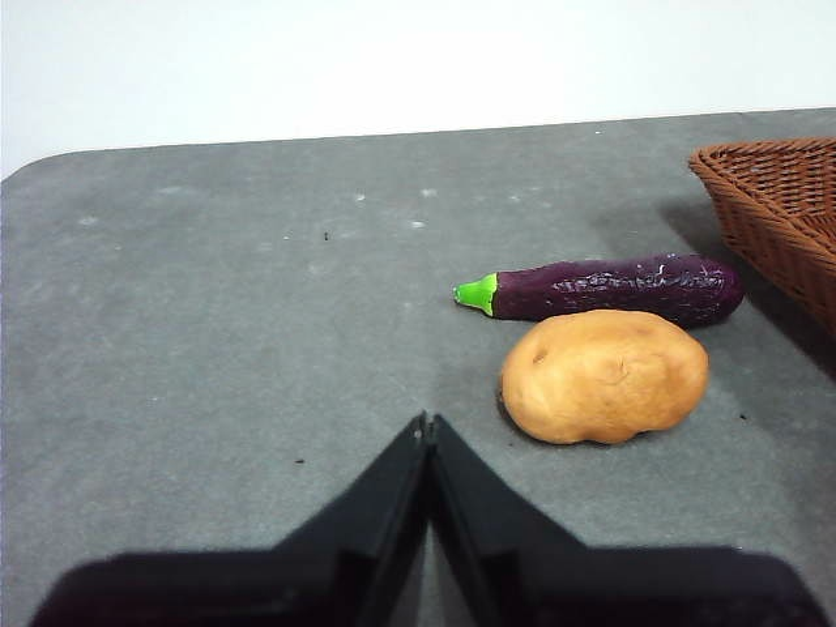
> Please report the distance between the fingertips and the eggplant at 692,290. In millimetres, please. Return JSON.
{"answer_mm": 268}
> Fingertips: closer than 200 millimetres to the basket at 788,231? Return JSON.
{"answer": false}
